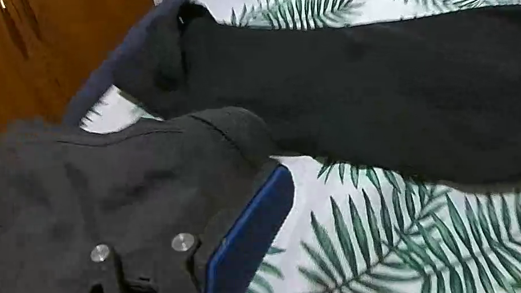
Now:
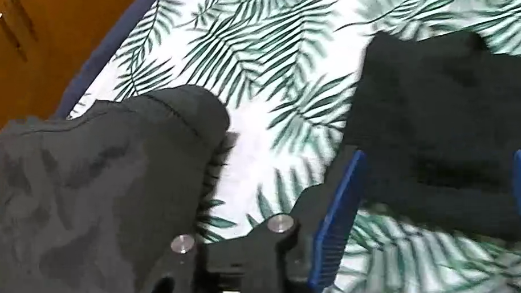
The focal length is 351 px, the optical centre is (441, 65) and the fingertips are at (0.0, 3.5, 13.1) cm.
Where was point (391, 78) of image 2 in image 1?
[438, 113]
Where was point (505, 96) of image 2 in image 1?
out of view
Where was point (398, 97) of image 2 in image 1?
[442, 132]
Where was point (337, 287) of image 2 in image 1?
out of view
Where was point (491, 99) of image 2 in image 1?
out of view
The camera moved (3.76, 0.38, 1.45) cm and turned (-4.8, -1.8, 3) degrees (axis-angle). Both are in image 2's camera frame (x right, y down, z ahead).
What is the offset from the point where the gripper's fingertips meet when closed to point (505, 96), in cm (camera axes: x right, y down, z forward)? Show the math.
In image 1: out of view, so can't triangulate
Depth ~ 18.9 cm
Right of the camera = (x - centre x) * depth / focal length = (505 - 441) * 18.9 / 351 = 3.4 cm
Down from the camera = (y - centre y) * depth / focal length = (96 - 65) * 18.9 / 351 = 1.7 cm
Offset = (right, down, depth) - fingertips = (3.4, 1.7, 18.9) - (0.0, 3.5, 13.1) = (3.4, -1.8, 5.8) cm
Would closing now pinch that exact spot? no
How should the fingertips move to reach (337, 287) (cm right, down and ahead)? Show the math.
In image 1: out of view, so can't triangulate
Depth ~ 14.1 cm
Right of the camera ~ -5.1 cm
Down from the camera ~ 10.8 cm
Offset = (right, down, depth) - fingertips = (-5.1, 10.8, 14.1) - (0.0, 3.5, 13.1) = (-5.1, 7.3, 1.0) cm
Would closing now pinch that exact spot? no
